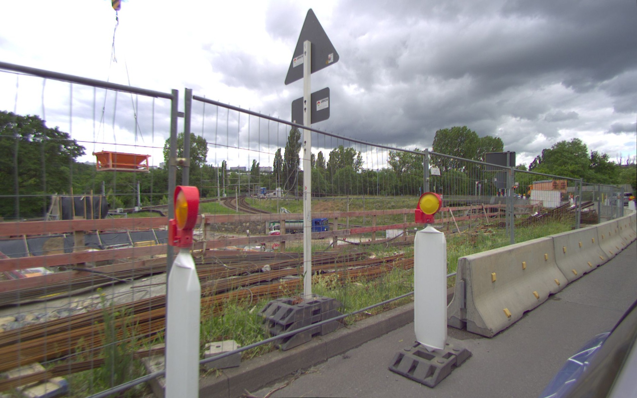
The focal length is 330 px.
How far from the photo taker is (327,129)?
3.23 m

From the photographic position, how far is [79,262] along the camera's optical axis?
115ft

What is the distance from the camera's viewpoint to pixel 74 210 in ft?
140

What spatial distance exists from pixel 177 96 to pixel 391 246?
25.4 feet

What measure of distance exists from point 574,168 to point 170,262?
86.7 metres

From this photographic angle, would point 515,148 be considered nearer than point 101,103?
No

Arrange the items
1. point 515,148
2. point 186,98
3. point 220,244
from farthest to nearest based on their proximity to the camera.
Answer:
point 515,148 → point 220,244 → point 186,98

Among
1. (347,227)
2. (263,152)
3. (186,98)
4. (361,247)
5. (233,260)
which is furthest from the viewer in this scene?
(233,260)

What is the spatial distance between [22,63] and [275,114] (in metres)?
1.56

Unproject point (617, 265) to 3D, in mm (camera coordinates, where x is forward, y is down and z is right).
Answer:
(7267, 1497, 6697)

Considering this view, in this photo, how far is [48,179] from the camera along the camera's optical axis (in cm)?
6067

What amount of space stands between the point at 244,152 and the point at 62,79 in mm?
1136

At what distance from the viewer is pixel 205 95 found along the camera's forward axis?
2.26 m

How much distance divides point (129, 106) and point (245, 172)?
869mm

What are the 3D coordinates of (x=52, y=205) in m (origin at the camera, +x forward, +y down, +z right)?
(41.79, 1.25, -33.25)

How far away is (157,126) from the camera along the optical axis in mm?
2098

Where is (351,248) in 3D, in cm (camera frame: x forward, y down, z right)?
(854, 133, 95)

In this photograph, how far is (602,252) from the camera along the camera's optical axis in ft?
25.2

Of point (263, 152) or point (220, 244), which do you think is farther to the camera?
point (220, 244)

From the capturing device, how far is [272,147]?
2.74 meters

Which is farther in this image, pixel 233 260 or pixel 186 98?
pixel 233 260

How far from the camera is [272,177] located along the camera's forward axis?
2.73 meters

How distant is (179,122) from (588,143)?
99.7 meters
